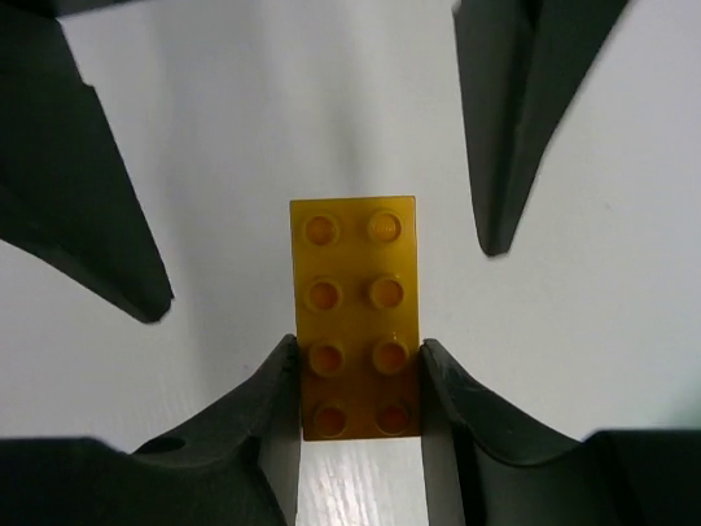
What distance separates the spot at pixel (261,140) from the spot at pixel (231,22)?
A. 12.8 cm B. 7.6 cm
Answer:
B.
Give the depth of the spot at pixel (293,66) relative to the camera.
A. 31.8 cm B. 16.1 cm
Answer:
A.
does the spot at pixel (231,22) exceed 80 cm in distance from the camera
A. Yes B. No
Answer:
B.
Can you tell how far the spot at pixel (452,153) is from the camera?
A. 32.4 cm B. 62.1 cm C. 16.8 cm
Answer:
A.
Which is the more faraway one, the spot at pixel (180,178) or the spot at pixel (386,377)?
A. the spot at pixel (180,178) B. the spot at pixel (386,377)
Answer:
A.
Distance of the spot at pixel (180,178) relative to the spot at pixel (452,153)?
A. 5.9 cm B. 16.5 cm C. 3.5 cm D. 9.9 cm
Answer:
B.
